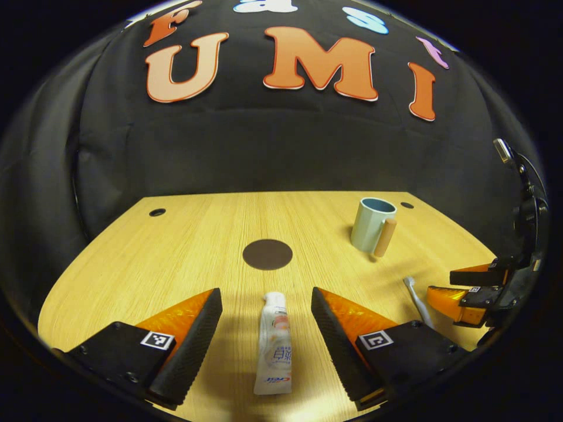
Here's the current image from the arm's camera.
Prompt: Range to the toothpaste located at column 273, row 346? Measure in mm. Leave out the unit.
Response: 147

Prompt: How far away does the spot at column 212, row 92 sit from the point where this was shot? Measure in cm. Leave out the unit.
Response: 40.5

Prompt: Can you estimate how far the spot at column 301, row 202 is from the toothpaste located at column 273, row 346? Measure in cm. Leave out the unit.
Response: 42.7

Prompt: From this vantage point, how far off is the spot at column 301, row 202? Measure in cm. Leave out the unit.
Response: 52.5

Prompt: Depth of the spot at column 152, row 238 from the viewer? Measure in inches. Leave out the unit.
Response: 13.3

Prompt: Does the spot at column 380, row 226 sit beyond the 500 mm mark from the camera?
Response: no

